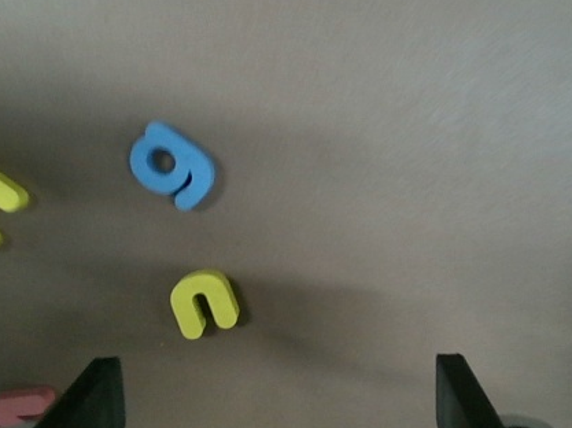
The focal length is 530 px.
So in this frame, is the gripper off to the right or the left of the small yellow arch-shaped letter at pixel <210, 284>? right
Is a 0.02 m forward movement of the gripper going to undershoot the small yellow arch-shaped letter at pixel <210, 284> with the fingertips? yes
Considering only down and up in the image, which one backs the gripper off from the small yellow arch-shaped letter at pixel <210, 284>? down
